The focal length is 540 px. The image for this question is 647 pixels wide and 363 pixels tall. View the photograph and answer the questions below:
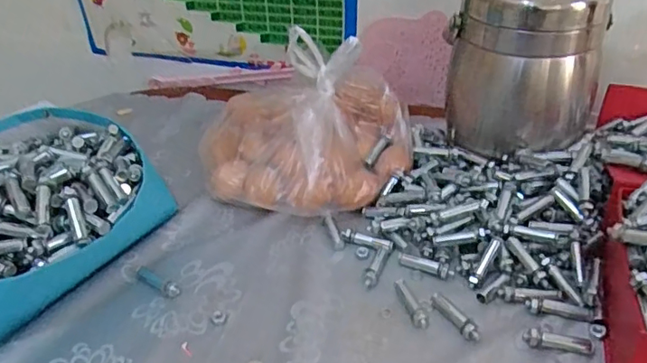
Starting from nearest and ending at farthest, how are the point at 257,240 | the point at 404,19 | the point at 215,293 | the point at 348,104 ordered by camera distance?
1. the point at 215,293
2. the point at 257,240
3. the point at 348,104
4. the point at 404,19

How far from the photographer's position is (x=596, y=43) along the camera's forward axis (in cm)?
55.5

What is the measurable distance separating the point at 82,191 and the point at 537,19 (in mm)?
468

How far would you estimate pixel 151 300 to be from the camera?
0.513 metres

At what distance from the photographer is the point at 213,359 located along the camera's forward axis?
1.496ft

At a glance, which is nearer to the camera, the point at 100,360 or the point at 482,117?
the point at 100,360

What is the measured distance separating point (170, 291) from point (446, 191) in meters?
0.295

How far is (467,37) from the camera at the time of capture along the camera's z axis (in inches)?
23.18

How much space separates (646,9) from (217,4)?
1.912ft

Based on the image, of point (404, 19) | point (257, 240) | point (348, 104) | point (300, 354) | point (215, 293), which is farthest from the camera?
point (404, 19)

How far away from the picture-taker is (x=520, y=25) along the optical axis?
556 millimetres

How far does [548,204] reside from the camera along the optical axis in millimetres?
541

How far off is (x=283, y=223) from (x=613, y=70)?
1.592 ft

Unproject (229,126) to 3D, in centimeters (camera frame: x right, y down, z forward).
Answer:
(-11.0, -6.4, 63.8)

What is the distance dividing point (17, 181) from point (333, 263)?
0.298m

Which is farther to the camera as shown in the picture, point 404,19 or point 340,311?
point 404,19

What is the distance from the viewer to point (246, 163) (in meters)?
0.615

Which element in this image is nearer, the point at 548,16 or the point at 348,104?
the point at 548,16

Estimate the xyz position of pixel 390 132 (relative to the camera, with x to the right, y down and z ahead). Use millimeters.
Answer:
(81, -59, 657)

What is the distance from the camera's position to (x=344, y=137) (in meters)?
0.604

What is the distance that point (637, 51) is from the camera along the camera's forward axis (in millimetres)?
701

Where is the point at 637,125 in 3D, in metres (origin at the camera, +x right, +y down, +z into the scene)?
(0.357, -0.064, 0.618)

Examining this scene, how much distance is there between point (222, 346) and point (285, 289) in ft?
0.267
